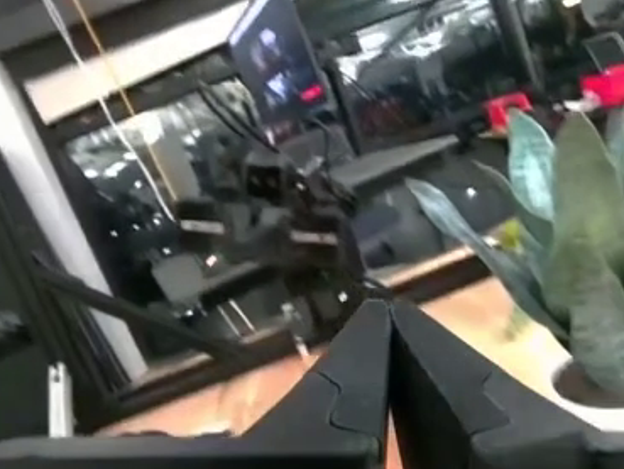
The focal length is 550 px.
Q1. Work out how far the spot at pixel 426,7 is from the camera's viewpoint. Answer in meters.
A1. The camera is 3.764 meters from the spot at pixel 426,7.

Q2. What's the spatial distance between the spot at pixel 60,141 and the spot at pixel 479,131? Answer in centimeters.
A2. That's roughly 289.3 centimeters.

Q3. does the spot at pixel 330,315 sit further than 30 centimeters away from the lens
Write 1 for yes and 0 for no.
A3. 1

